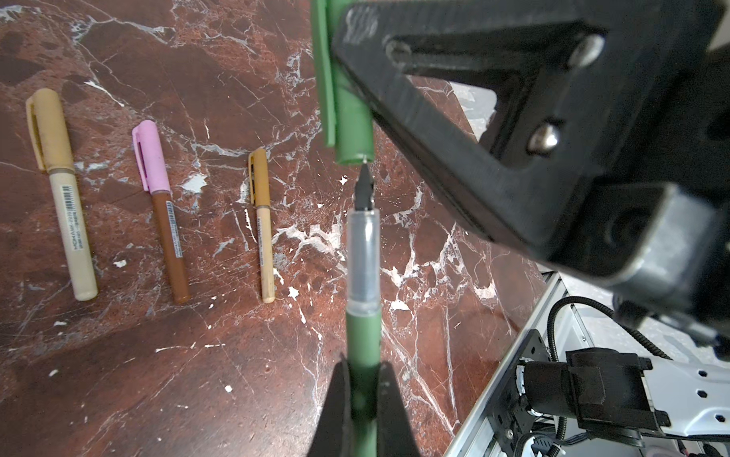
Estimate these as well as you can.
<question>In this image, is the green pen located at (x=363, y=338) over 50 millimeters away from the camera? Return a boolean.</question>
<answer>True</answer>
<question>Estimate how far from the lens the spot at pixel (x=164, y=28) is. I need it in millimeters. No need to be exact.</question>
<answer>Approx. 259 millimeters</answer>
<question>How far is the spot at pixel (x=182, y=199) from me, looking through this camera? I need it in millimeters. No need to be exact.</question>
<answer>Approx. 225 millimeters</answer>
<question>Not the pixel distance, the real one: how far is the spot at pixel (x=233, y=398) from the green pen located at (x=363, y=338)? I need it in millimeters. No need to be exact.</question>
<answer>Approx. 177 millimeters</answer>
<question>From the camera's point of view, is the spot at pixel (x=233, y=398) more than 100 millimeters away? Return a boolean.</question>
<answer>True</answer>
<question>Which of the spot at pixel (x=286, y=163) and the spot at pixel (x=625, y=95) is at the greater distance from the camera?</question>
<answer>The spot at pixel (x=286, y=163)</answer>
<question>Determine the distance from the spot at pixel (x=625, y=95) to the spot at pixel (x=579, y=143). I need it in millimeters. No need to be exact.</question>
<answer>Approx. 13 millimeters</answer>
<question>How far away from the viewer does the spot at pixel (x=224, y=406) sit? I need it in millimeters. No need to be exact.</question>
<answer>Approx. 199 millimeters</answer>
